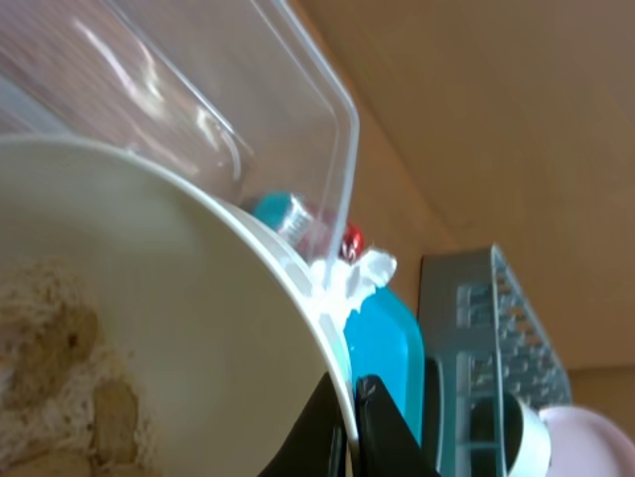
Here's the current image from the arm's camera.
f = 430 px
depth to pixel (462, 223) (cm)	74.9
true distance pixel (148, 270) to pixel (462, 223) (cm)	69.4
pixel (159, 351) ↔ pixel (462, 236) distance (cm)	71.5
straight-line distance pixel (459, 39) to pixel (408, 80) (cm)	8.2
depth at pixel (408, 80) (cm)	56.2
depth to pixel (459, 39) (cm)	50.6
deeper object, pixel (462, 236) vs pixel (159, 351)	pixel (462, 236)
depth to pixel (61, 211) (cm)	11.4
